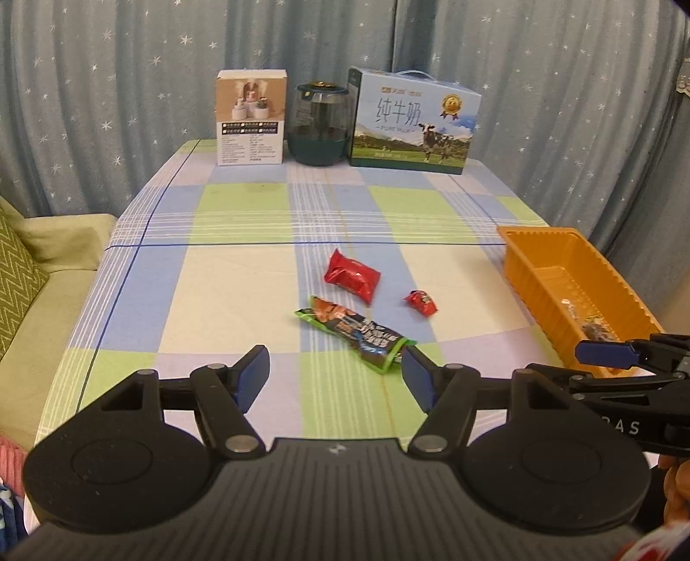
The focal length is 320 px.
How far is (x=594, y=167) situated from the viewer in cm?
89.3

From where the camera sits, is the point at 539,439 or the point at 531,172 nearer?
the point at 539,439

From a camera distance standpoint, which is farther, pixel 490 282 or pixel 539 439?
pixel 490 282

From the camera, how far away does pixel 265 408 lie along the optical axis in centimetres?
25.8

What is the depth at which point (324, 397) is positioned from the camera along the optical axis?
274 mm

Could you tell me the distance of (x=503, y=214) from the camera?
0.578m

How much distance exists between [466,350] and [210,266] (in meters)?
0.320

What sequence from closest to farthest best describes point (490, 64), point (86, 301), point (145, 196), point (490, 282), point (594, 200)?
point (86, 301)
point (490, 282)
point (145, 196)
point (490, 64)
point (594, 200)

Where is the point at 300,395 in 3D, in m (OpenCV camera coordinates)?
(-0.032, 0.110, 0.272)

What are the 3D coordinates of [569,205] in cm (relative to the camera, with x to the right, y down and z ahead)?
(93.7, -27.0, 102.9)

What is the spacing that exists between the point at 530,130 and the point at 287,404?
1.016 meters

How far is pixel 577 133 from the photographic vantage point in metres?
0.859

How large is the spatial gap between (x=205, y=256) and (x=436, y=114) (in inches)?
20.71

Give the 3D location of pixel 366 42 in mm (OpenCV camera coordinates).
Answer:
(69, -525, 595)

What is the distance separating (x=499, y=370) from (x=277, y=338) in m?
0.241

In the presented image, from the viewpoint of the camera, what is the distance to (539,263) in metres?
0.453

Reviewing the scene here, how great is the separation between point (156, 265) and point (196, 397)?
0.351 m

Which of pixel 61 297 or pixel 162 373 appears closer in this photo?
pixel 162 373

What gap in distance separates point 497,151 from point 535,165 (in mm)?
248

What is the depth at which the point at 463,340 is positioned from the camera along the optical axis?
0.339 meters

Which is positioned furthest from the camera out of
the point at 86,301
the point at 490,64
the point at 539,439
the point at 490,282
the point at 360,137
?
the point at 490,64

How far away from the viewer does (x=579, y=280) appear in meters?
0.436

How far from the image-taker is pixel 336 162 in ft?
2.092
